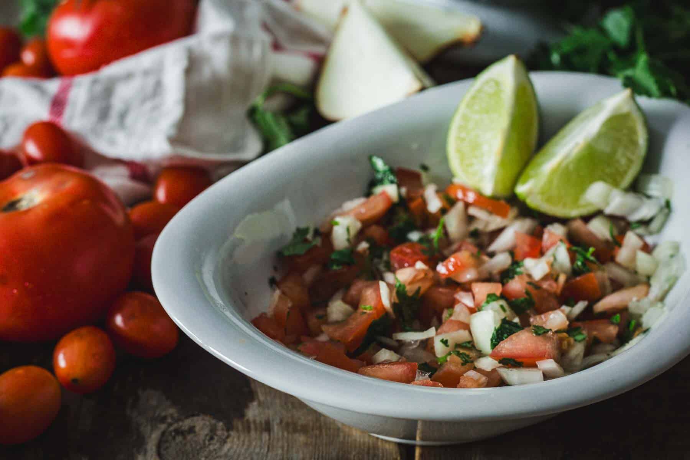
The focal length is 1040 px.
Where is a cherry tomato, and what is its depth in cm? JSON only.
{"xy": [141, 326], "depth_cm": 36.3}
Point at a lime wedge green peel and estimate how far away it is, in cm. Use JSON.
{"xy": [495, 128], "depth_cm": 37.4}
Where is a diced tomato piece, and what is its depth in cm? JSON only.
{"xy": [528, 347], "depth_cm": 31.8}
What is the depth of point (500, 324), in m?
0.329
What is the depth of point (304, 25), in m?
0.495
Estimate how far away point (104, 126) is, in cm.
44.7
